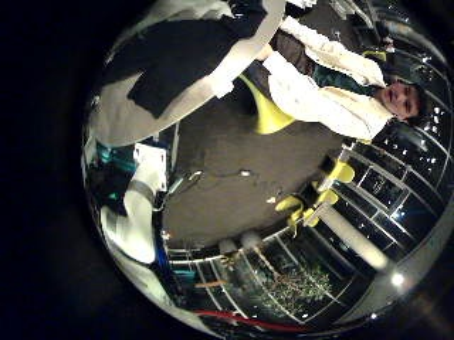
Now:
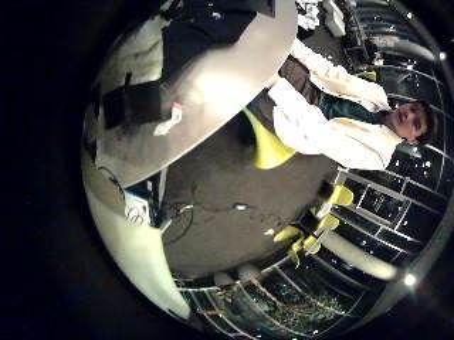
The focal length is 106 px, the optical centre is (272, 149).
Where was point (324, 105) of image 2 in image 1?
[318, 76]
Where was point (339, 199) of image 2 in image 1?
[340, 175]
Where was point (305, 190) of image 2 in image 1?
[307, 162]
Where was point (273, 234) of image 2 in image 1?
[274, 202]
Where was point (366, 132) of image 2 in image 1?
[355, 102]
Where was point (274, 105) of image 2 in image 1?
[269, 74]
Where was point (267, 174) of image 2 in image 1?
[270, 143]
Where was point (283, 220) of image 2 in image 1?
[284, 189]
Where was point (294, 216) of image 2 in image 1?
[295, 186]
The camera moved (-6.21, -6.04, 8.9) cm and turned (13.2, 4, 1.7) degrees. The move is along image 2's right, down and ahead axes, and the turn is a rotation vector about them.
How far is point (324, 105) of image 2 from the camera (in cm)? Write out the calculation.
In image 1: (318, 76)
Lens distortion: too large to triangulate
Estimated depth ≈ 49.5 cm
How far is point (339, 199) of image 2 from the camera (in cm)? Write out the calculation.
In image 1: (340, 175)
Lens distortion: too large to triangulate
Estimated depth ≈ 218.4 cm
